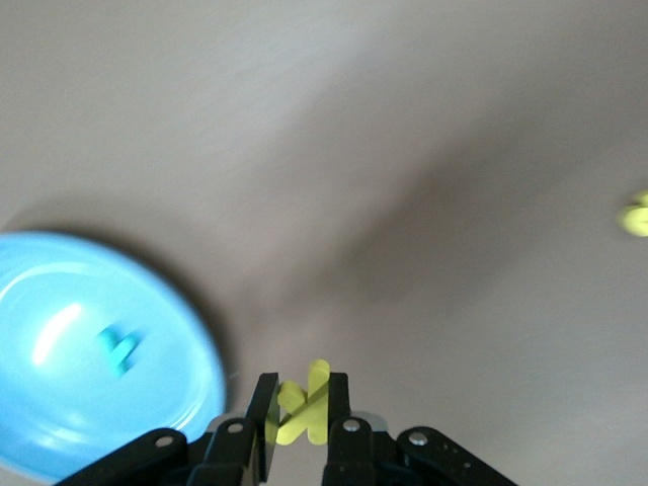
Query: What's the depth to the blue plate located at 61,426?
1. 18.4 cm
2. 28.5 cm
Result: 2
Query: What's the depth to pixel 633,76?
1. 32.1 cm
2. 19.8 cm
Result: 2
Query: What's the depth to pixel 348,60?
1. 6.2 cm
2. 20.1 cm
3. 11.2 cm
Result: 2
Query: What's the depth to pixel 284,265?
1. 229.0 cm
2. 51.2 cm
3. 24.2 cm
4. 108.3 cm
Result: 3
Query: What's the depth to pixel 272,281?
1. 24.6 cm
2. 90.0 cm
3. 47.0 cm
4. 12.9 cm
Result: 1
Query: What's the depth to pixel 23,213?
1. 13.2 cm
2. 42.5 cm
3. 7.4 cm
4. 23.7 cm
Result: 4
